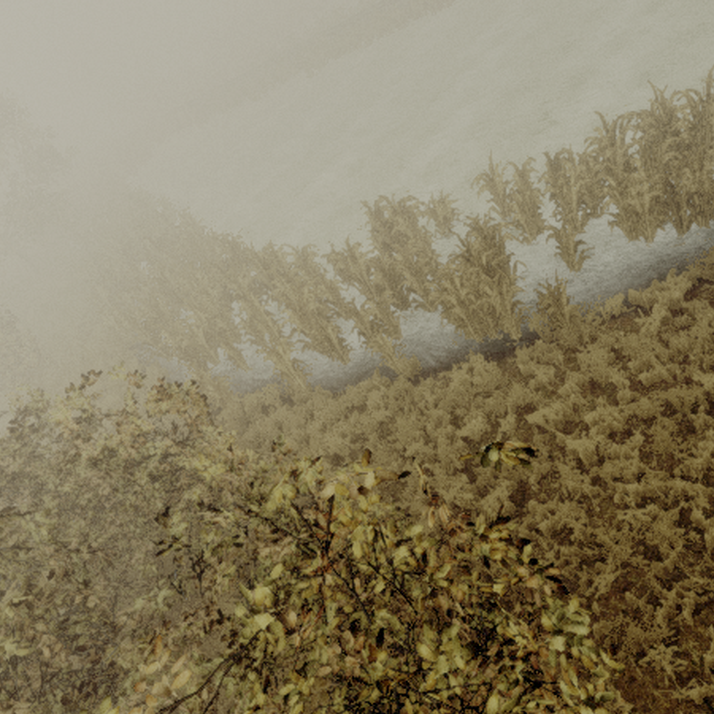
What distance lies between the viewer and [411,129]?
20.6 meters

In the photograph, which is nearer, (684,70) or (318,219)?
(684,70)

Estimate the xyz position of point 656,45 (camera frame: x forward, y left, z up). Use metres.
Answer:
(15.46, -9.49, 9.91)

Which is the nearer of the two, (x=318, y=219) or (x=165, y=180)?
(x=318, y=219)

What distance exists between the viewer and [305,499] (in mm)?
9302

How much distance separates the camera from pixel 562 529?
23.0ft

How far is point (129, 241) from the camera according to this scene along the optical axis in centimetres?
2330

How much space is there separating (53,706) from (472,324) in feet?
27.5

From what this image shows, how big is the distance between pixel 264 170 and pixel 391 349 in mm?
19863

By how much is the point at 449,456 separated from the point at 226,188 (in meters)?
23.8

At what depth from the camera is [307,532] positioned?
4472 millimetres

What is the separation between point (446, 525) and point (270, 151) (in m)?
28.3

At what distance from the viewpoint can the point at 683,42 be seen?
48.6ft

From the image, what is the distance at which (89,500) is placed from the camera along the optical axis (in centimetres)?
745

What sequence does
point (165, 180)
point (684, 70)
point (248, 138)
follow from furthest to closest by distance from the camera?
point (165, 180) > point (248, 138) > point (684, 70)

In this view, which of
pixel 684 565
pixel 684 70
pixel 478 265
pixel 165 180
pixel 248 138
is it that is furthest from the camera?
pixel 165 180

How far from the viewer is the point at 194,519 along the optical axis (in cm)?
825

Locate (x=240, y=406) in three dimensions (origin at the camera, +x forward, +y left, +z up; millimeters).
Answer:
(12345, 2793, -1172)

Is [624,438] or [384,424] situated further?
[384,424]

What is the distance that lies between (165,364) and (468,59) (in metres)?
19.1

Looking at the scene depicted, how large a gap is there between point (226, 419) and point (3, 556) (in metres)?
5.77

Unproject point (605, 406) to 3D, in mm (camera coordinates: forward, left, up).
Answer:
(7703, -3806, -750)

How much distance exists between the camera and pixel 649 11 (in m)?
17.2
